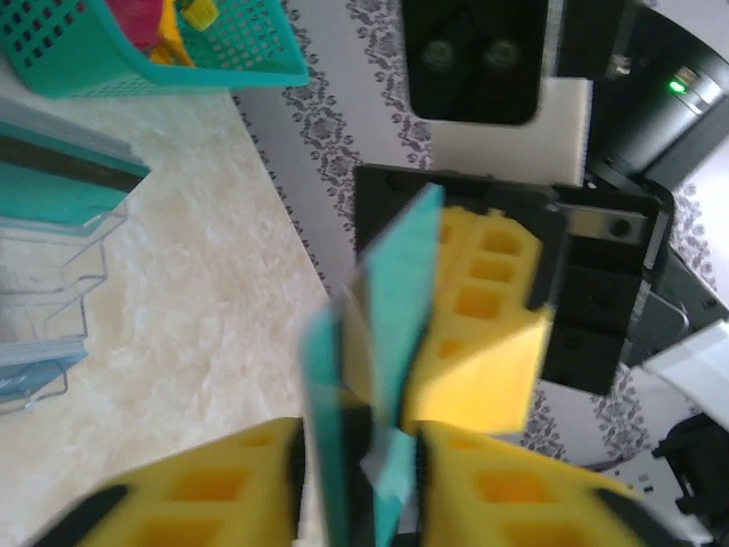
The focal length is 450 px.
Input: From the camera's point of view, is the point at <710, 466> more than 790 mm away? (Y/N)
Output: N
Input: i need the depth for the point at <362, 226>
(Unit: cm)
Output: Estimated at 16.7 cm.
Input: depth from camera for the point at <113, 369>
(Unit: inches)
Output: Close to 11.8 in.
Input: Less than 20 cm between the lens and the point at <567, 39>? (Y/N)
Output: Y
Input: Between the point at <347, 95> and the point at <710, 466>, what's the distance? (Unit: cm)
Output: Best guess: 57.3 cm.
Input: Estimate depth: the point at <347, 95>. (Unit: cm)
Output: 62.8 cm, roughly.
